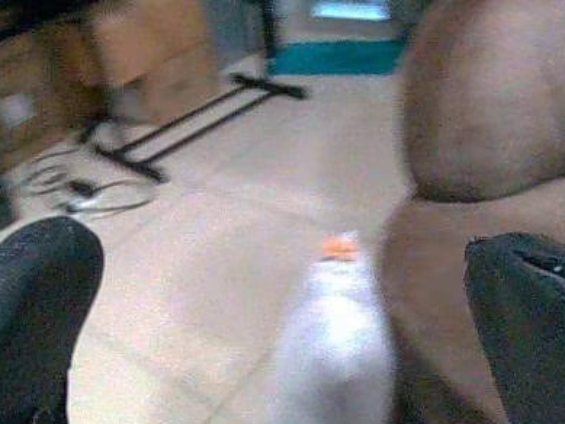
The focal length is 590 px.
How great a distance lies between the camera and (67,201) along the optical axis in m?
1.538

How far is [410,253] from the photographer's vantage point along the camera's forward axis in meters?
0.785

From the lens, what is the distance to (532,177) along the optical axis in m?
0.874

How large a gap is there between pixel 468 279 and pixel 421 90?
0.732 metres

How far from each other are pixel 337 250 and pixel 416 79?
10.06 inches

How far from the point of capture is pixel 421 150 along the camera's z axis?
2.723 ft

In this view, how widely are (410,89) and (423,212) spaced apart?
17.4cm

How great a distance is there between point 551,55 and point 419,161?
0.221m

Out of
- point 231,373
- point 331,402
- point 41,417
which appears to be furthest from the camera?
point 231,373

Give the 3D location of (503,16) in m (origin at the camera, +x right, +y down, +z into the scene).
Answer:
(0.292, -0.259, 0.803)

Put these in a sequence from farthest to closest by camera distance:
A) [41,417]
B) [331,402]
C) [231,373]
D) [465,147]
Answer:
[231,373] → [465,147] → [331,402] → [41,417]

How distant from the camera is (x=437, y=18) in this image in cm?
82.6

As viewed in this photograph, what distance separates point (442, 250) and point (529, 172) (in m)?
0.205

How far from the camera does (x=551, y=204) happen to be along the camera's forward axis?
83.7 centimetres

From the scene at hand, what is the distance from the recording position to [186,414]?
1.035 m

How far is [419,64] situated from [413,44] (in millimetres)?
39

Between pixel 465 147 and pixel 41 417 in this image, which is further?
pixel 465 147

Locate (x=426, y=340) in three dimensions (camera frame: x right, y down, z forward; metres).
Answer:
(0.162, 0.145, 0.681)

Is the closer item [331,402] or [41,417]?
[41,417]

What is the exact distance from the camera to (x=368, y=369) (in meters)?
0.659

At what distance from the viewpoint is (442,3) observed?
2.754ft

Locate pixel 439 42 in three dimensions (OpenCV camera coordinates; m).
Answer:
(0.210, -0.226, 0.808)

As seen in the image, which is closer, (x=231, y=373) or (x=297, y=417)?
(x=297, y=417)
